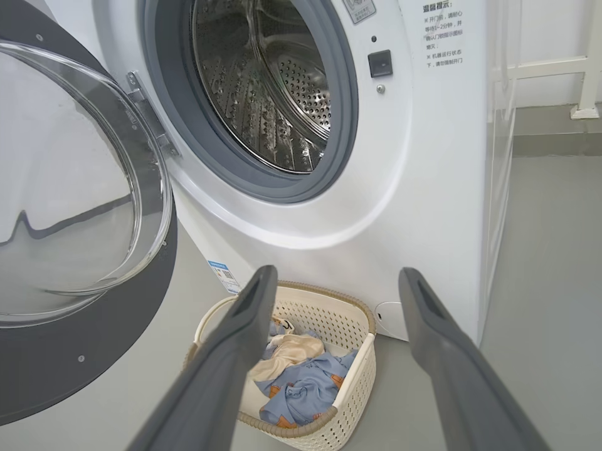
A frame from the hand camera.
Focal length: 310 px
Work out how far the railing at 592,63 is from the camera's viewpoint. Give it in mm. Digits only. 740
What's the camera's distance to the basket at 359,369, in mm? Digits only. 382
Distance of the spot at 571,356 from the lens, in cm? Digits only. 42.6
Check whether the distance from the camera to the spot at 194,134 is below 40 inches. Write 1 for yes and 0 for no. 1
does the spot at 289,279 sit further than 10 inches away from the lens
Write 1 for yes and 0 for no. 1
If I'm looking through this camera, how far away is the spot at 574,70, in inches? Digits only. 30.3
